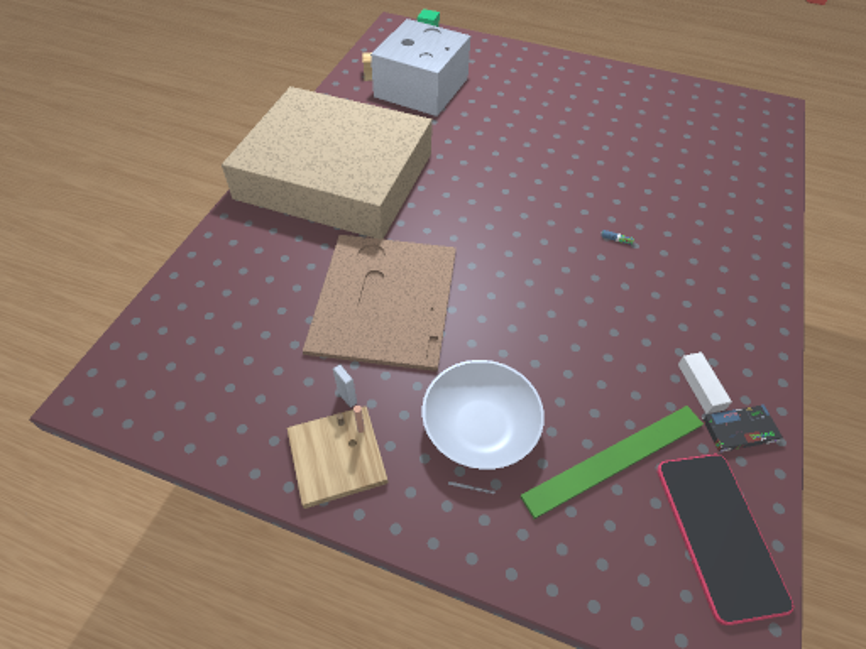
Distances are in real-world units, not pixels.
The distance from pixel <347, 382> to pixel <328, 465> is 8.8 centimetres.
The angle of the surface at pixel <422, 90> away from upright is 0 degrees.
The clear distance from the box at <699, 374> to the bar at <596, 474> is 1.5 centimetres.
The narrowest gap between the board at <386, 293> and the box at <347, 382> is 3.9 centimetres.
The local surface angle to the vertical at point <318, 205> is 0 degrees.
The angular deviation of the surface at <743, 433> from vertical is 89 degrees.
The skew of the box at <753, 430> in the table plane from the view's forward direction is 78 degrees.
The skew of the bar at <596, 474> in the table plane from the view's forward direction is 61 degrees.
